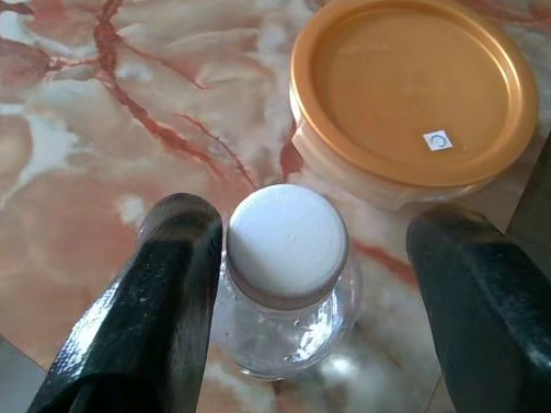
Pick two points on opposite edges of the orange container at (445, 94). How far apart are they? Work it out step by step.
Real size ≈ 13.0 cm
Edges: (291, 106), (536, 87)
Apparent size = √((536 − 291)² + (106 − 87)²) = 246 px
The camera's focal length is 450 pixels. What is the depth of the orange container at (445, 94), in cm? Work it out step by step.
Depth = focal length × real size / apparent size = 450 × 13.0 / 246 = 23.8 cm
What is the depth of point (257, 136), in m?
0.267
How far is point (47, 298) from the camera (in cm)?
21.8
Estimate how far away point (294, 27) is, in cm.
30.9
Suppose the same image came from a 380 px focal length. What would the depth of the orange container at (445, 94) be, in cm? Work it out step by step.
Depth = focal length × real size / apparent size = 380 × 13.0 / 246 = 20.1 cm
